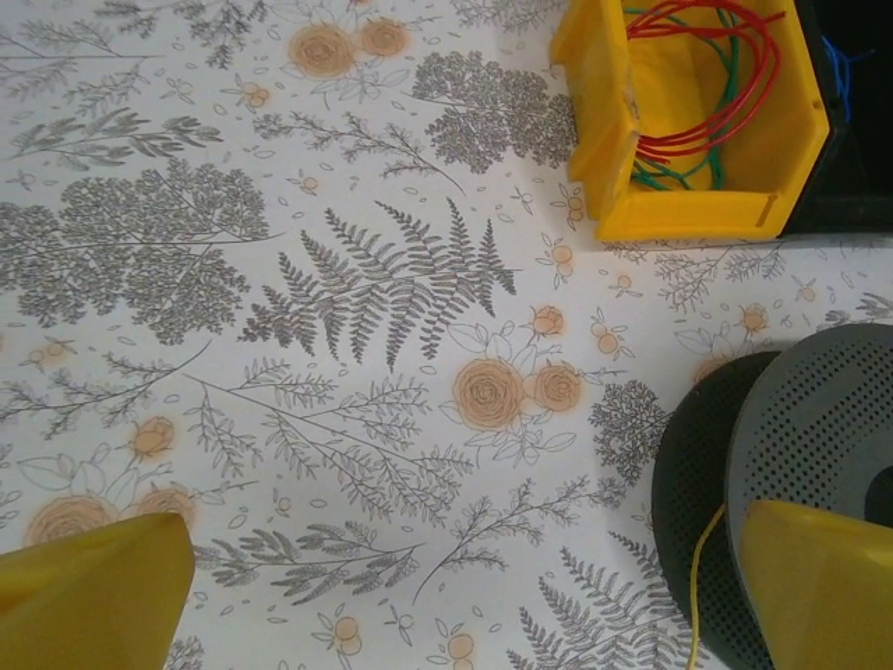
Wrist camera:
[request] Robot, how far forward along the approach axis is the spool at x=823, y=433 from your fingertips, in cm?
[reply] 14.5
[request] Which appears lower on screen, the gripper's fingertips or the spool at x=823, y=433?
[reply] the gripper's fingertips
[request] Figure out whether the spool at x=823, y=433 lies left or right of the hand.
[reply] right
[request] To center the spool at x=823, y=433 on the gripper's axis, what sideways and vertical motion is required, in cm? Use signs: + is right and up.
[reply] (17.8, -8.4)
